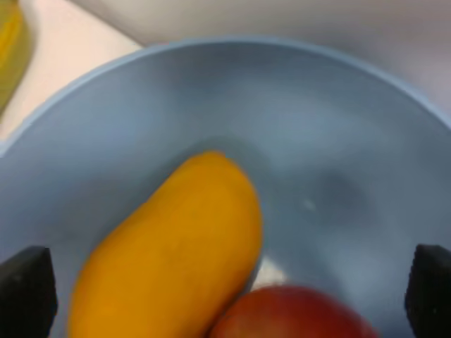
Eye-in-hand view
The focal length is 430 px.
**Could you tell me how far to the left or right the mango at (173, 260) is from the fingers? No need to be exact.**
2 cm left

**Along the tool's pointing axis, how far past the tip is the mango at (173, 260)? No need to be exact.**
~4 cm

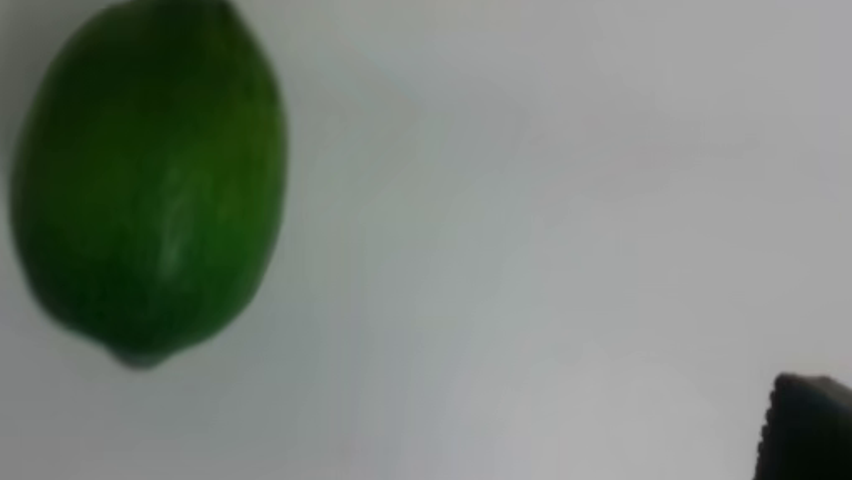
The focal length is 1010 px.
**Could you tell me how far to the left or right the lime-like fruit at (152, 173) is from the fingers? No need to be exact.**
3 cm left

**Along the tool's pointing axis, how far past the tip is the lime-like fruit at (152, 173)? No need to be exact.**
~9 cm

